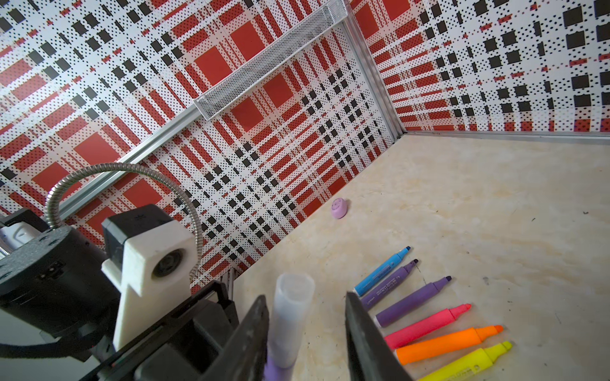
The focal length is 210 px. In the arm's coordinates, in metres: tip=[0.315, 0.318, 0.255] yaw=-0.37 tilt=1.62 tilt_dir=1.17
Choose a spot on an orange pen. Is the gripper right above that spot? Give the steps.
Orange pen: at (420, 351)
Going straight down, the gripper lands: below the image
Gap right in the image ≈ 0.016 m
Gap up in the image ≈ 0.099 m
Image right, in the arm's axes = (cos(yaw), sin(yaw)) = (cos(-0.37), sin(-0.37)) = (0.932, -0.362)
Image up, in the arm's axes = (-sin(yaw), cos(yaw)) = (0.362, 0.932)
Move = gap right · image right + gap up · image up = 0.016 · (0.932, -0.362) + 0.099 · (0.362, 0.932) = (0.051, 0.086) m
New position = tip + move = (0.315, 0.318) + (0.051, 0.086) = (0.366, 0.404) m
Distance to move = √(0.051² + 0.086²) = 0.100 m
Lined up (within 0.02 m)? 0.100 ≥ 0.02, so no
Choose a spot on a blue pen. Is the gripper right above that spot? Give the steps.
Blue pen: at (390, 264)
Going straight down, the gripper lands: below the image
Gap right in the image ≈ 0.029 m
Gap up in the image ≈ 0.225 m
Image right, in the arm's axes = (cos(yaw), sin(yaw)) = (cos(-0.37), sin(-0.37)) = (0.932, -0.362)
Image up, in the arm's axes = (-sin(yaw), cos(yaw)) = (0.362, 0.932)
Move = gap right · image right + gap up · image up = 0.029 · (0.932, -0.362) + 0.225 · (0.362, 0.932) = (0.108, 0.199) m
New position = tip + move = (0.315, 0.318) + (0.108, 0.199) = (0.423, 0.517) m
Distance to move = √(0.108² + 0.199²) = 0.226 m
Lined up (within 0.02 m)? 0.226 ≥ 0.02, so no
